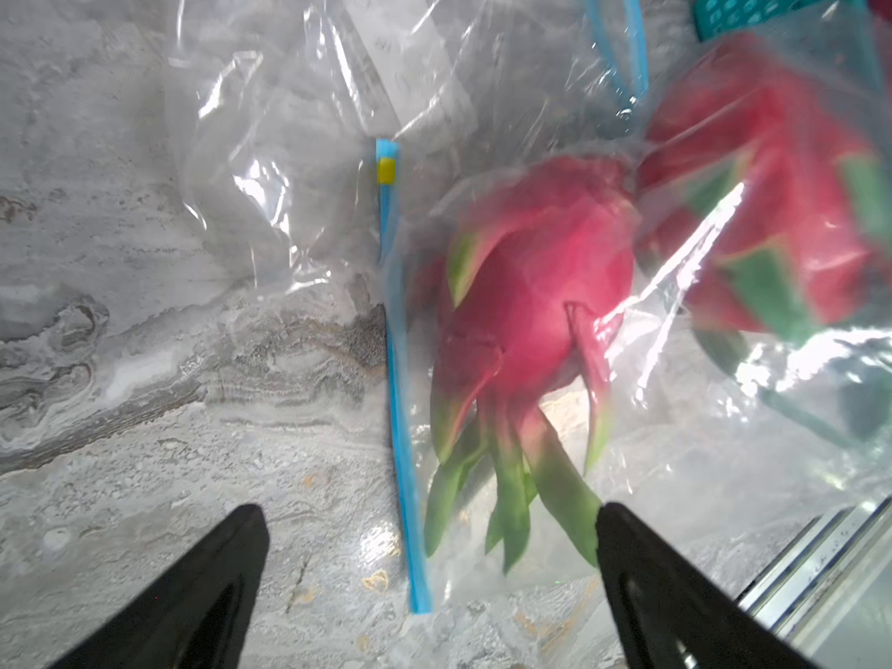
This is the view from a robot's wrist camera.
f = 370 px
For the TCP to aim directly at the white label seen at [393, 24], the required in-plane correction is 3 cm to the left and 14 cm up.
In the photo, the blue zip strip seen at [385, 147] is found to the left of the gripper.
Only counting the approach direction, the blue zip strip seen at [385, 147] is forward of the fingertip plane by 19 cm.
